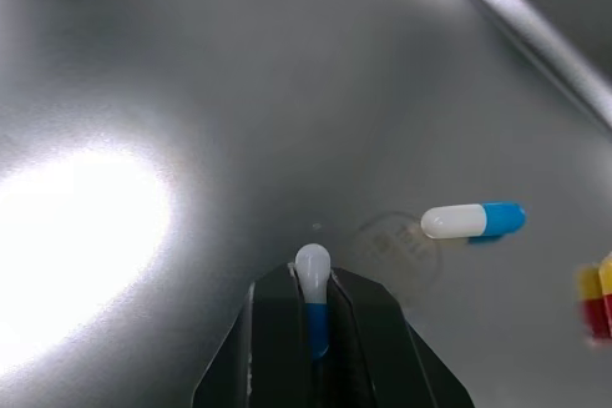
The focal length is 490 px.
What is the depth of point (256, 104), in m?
0.118
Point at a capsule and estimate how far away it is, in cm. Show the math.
Location: (490, 218)
Opposite edges: (421, 223), (524, 217)
Apparent size = √((524 − 421)² + (223 − 217)²) = 103 px
Real size ≈ 2.5 cm
Depth = focal length × real size / apparent size = 490 × 2.5 / 103 = 11.9 cm
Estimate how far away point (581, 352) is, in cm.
11.1
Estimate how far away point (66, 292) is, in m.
0.099
